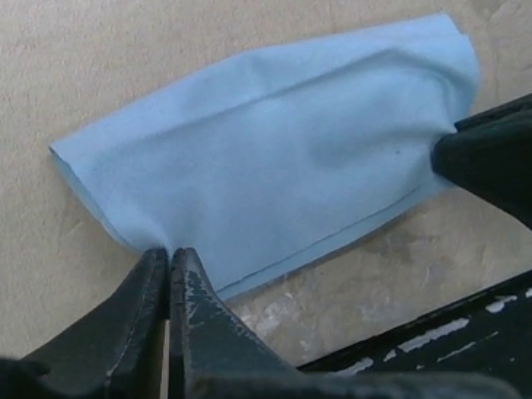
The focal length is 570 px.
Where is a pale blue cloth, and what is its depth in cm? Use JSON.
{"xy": [279, 153], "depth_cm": 17.1}
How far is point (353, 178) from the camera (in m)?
0.175
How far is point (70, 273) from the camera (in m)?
0.167
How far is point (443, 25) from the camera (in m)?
0.177
